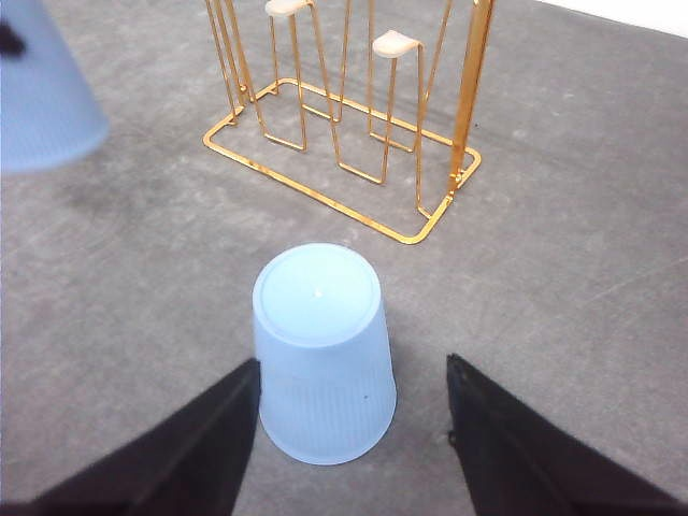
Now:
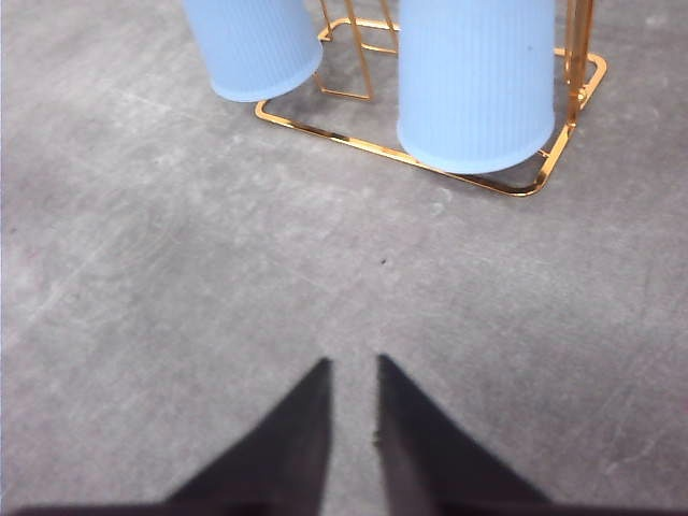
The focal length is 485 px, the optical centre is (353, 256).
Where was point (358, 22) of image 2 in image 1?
[302, 84]
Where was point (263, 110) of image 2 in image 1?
[211, 139]
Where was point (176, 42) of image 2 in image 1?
[135, 63]
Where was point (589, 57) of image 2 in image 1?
[468, 150]
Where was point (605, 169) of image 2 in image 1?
[468, 233]
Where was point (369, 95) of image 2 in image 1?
[303, 145]
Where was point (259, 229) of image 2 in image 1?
[196, 238]
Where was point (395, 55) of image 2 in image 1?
[328, 118]
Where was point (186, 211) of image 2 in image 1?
[129, 213]
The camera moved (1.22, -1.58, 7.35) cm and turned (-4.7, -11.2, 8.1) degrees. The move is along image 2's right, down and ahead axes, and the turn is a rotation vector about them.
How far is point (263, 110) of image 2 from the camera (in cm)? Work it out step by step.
In image 1: (211, 139)
Lens distortion: small
Without the rotation = (211, 139) rotated by (4.7, 11.2, -8.1) degrees = (290, 116)
Shift in x = 290 − 263 = 27 px
Pixels from centre = 290 − 353 = -63 px
Depth = (focal length × move right − pixels from centre × move ahead) ÷ shift = (485 × 1.22 − (-63) × 7.35) ÷ 27 = (591.7 − (-463.05)) ÷ 27 = 1054.75 ÷ 27 = 39.1 cm
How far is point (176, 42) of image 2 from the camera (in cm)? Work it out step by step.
In image 1: (135, 63)
Lens distortion: small
Without the rotation = (135, 63) rotated by (4.7, 11.2, -8.1) degrees = (210, 56)
Shift in x = 210 − 176 = 34 px
Pixels from centre = 210 − 353 = -143 px
Depth = (focal length × move right − pixels from centre × move ahead) ÷ shift = (485 × 1.22 − (-143) × 7.35) ÷ 34 = (591.7 − (-1051.05)) ÷ 34 = 1642.75 ÷ 34 = 48.3 cm
